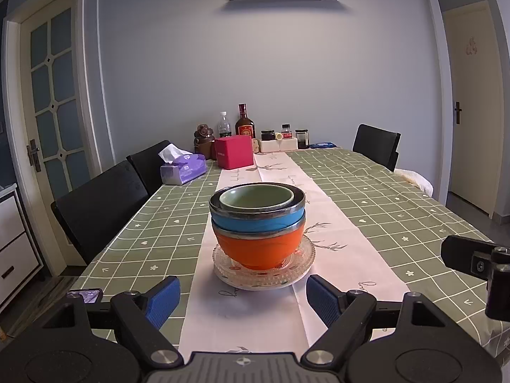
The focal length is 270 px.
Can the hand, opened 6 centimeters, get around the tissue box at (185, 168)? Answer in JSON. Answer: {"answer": false}
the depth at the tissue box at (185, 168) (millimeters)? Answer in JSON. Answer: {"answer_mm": 905}
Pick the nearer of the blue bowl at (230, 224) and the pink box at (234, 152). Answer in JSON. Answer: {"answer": "blue bowl"}
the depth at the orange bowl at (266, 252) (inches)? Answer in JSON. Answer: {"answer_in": 13.0}
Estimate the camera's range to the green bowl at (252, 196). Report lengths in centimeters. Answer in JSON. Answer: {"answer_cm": 38.0}
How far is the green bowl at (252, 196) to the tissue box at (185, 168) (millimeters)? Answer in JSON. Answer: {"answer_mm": 584}
